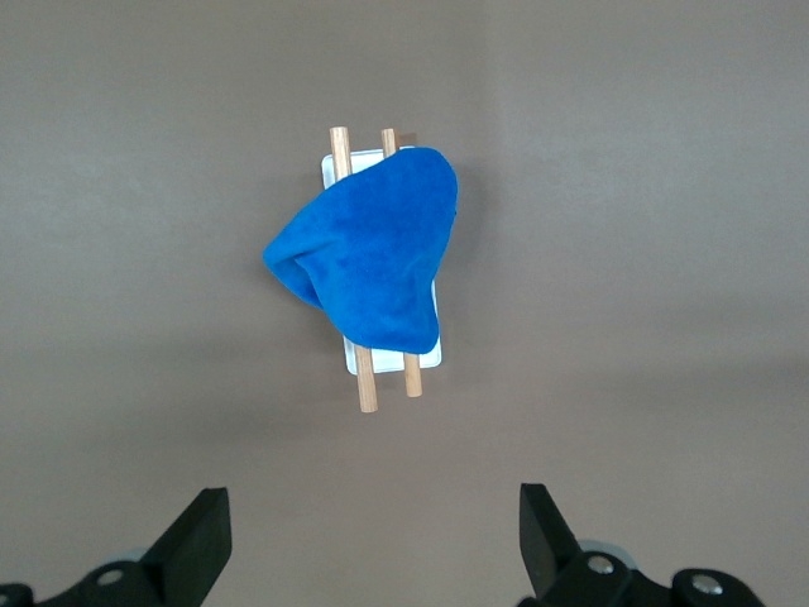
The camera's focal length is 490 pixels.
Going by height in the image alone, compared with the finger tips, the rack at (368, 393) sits higher.
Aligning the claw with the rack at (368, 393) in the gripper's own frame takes 0.025 meters to the left and 0.034 meters down.
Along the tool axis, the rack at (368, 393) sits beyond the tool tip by 0.260 meters.
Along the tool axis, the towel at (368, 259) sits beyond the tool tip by 0.241 meters.
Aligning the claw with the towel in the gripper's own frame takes 0.022 meters to the left and 0.081 meters up.
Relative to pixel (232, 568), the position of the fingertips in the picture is higher.
